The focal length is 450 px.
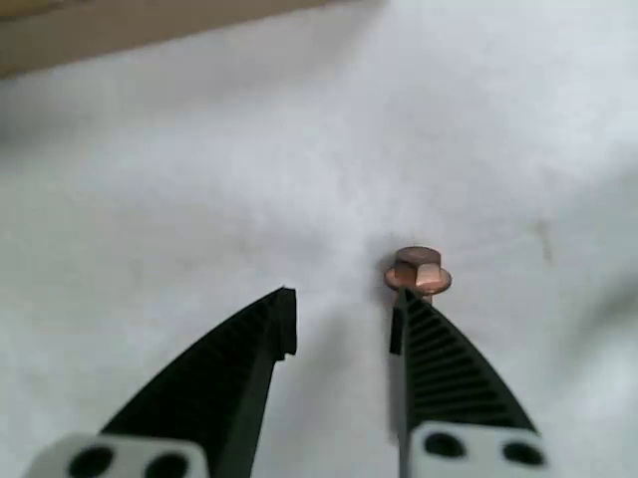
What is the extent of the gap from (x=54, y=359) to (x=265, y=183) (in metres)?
0.098

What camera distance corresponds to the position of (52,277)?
0.155 m

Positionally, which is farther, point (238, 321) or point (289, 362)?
point (289, 362)

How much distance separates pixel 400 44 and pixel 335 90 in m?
0.026

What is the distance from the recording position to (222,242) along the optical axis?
0.511 feet

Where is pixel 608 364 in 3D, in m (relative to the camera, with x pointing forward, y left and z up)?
(0.172, -0.110, -0.048)

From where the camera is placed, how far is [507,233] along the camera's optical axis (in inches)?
6.34

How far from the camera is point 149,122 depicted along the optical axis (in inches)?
5.80

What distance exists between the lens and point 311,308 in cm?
16.2

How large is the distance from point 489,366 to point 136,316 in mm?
119

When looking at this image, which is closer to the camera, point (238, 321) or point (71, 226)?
point (238, 321)

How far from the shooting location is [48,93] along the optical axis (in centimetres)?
14.4

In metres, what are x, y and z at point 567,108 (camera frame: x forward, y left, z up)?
(0.154, -0.084, 0.045)

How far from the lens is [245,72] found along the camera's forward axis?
147mm

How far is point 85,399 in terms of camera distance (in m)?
0.164

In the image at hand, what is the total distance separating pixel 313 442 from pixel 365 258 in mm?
76

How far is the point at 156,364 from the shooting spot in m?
0.163

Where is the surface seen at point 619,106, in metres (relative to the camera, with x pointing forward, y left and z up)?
(0.154, -0.103, 0.046)

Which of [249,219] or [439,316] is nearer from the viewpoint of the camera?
[439,316]

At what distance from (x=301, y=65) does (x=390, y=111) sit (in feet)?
0.108

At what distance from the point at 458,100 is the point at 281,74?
0.060 metres
